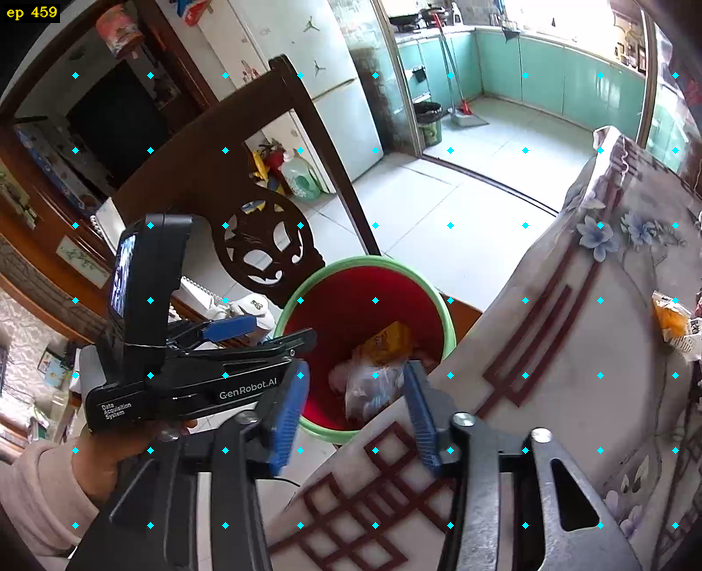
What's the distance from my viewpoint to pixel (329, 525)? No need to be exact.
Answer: 16 centimeters.
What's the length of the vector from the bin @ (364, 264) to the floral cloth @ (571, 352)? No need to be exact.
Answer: 28 centimeters.
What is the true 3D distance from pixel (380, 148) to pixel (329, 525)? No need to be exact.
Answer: 185 centimeters.
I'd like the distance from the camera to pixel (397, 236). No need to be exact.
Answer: 127 centimeters.
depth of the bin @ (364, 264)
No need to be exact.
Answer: 37 centimeters.
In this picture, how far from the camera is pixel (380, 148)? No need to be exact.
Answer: 159 centimeters.
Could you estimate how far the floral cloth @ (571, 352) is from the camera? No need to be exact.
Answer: 17 centimeters.
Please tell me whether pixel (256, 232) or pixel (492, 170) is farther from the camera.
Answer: Pixel (492, 170).
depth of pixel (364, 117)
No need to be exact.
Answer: 136 centimeters.
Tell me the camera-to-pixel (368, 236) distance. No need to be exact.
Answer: 55 centimeters.
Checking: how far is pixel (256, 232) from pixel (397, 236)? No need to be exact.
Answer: 95 centimeters.
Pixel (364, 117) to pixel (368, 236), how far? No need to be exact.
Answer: 125 centimeters.
